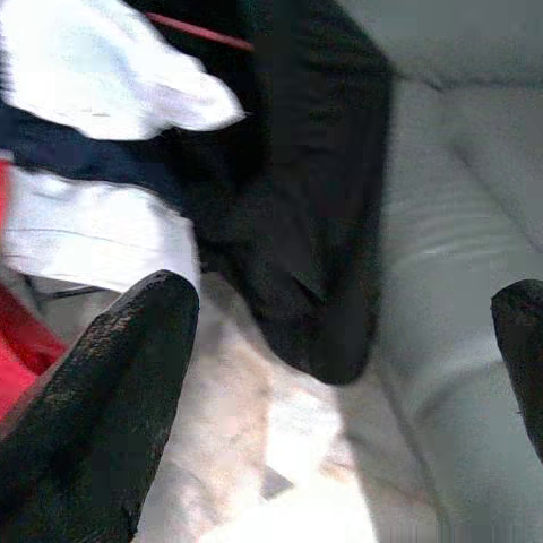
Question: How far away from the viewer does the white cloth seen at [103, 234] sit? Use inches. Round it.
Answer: roughly 15 in

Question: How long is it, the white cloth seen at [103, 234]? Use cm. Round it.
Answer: roughly 17 cm

